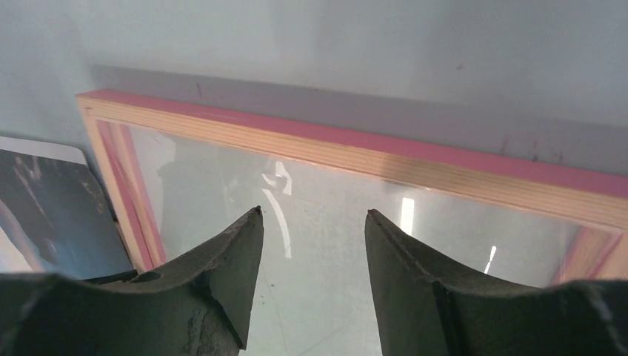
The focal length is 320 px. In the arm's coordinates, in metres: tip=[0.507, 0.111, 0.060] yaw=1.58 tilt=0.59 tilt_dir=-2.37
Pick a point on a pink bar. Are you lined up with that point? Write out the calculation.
Pink bar: at (587, 181)
Spot straight below the gripper: (345, 175)
Error right in the picture ≈ 0.107 m
Error up in the picture ≈ 0.023 m
Picture right, in the arm's axes = (cos(yaw), sin(yaw)) = (cos(1.58), sin(1.58)) = (-0.009, 1.000)
Picture up, in the arm's axes = (-sin(yaw), cos(yaw)) = (-1.000, -0.009)
Move = error right × picture right + error up × picture up = 0.107 × (-0.009, 1.000) + 0.023 × (-1.000, -0.009) = (-0.024, 0.107) m
Goal = tip + move = (0.507, 0.111) + (-0.024, 0.107) = (0.483, 0.218) m
Distance to move = √((-0.024)² + 0.107²) = 0.110 m
Lined up (within 0.02 m)? 0.110 ≥ 0.02, so no
